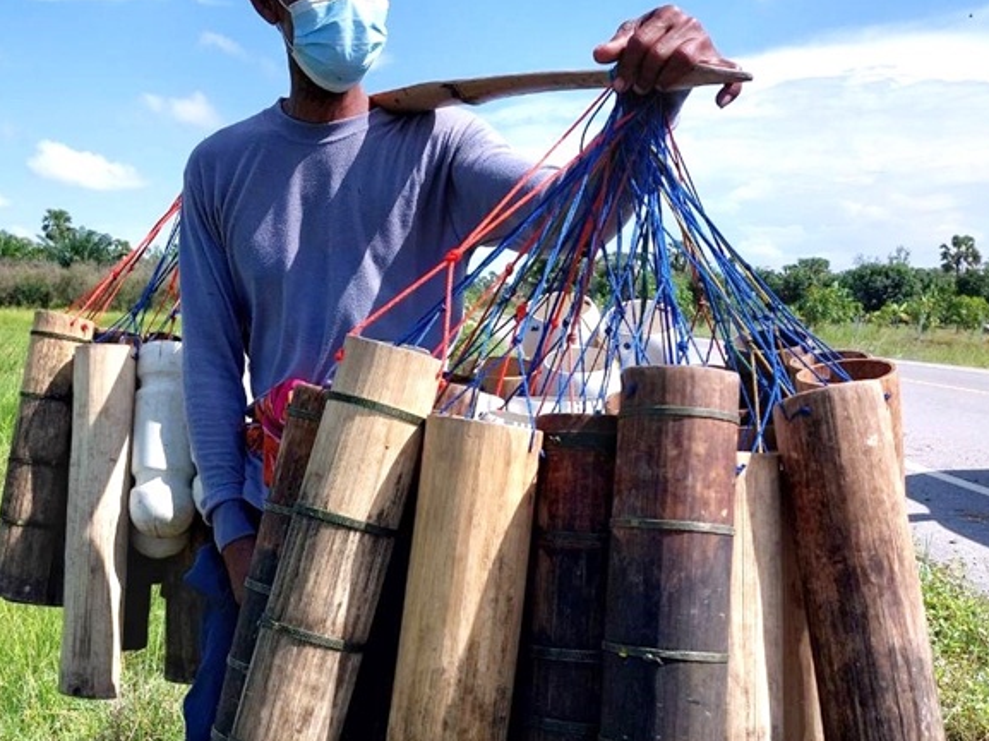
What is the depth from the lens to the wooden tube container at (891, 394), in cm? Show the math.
Edges: (838, 353), (901, 463)
Actual span across the line of sight ≈ 17.5 cm
Span in pixels = √((901 − 838)² + (463 − 353)²) = 127 px
Focal length ≈ 1230 px
Depth = focal length × actual span ÷ span in pixels = 1230 × 17.5 ÷ 127 = 169.5 cm
